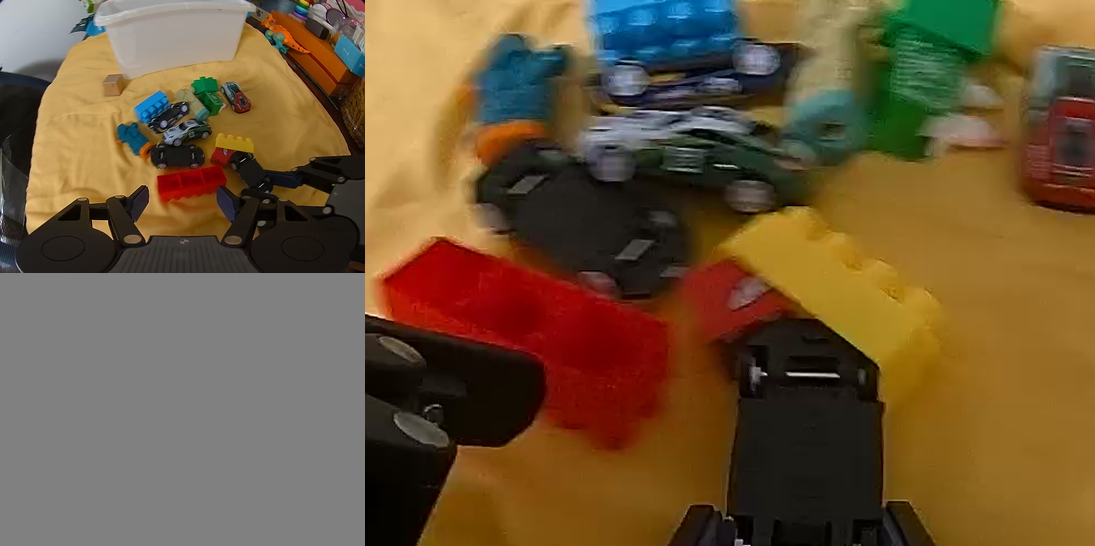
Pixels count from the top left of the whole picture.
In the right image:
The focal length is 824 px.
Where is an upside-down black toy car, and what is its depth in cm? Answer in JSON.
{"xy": [807, 464], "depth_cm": 13.6}
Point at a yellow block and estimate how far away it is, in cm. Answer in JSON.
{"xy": [844, 287], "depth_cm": 17.2}
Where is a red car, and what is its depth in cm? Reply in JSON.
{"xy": [733, 298], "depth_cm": 17.7}
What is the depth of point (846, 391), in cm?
14.6
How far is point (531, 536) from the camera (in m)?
0.164
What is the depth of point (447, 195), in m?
0.226
